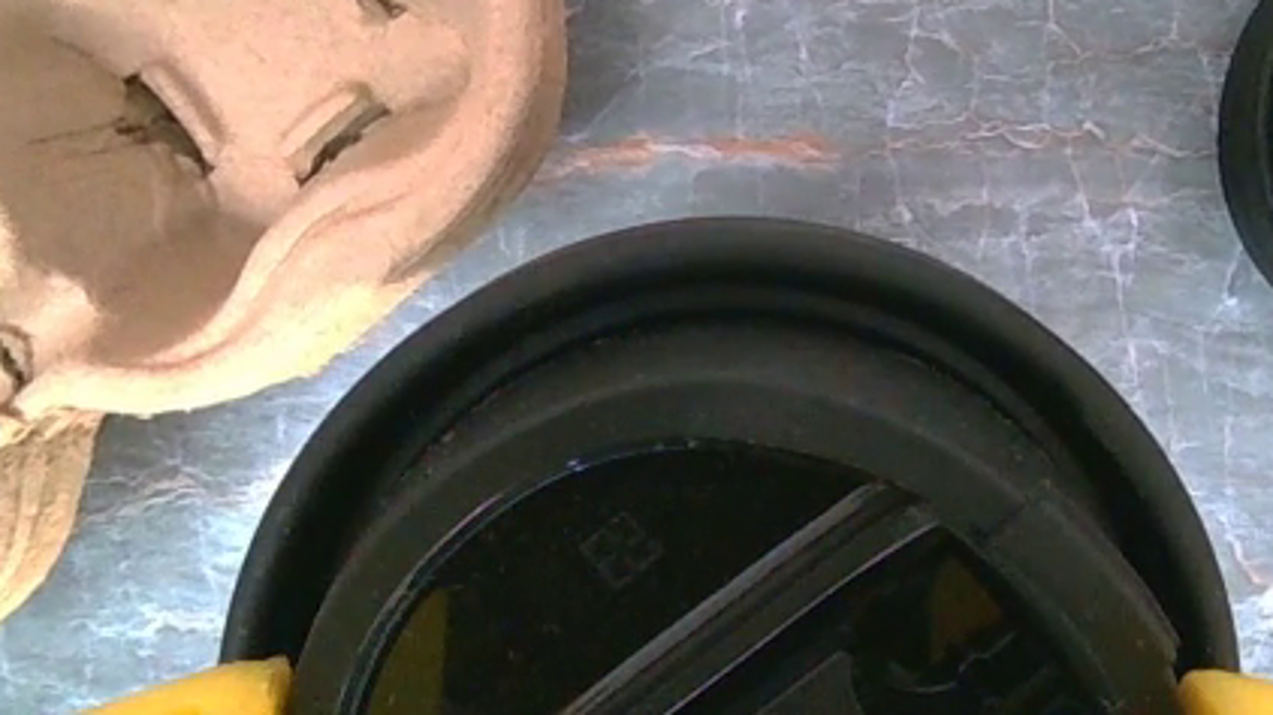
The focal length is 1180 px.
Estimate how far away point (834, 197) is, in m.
0.229
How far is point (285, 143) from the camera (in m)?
0.209
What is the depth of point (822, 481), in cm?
8.6
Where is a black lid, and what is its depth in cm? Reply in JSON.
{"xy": [743, 644], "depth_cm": 8.4}
